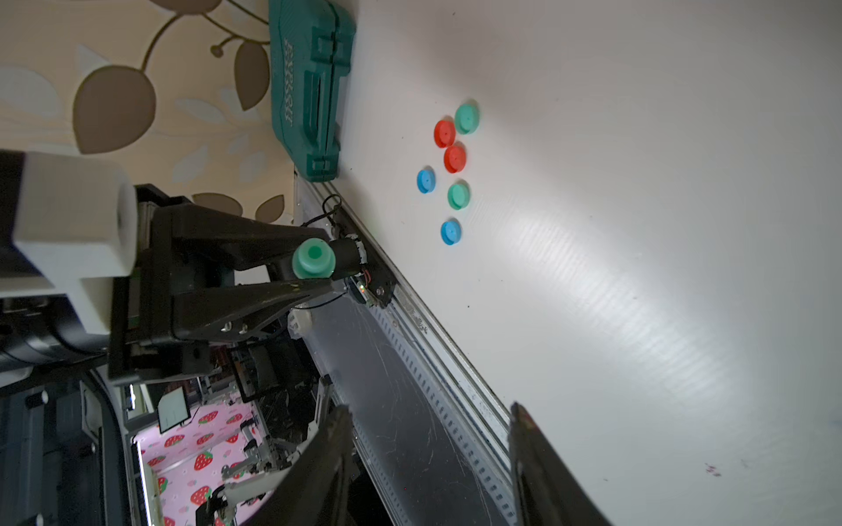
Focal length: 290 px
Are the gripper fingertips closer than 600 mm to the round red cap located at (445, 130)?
Yes
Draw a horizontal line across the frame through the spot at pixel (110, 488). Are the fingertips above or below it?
Above
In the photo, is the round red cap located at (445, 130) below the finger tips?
No
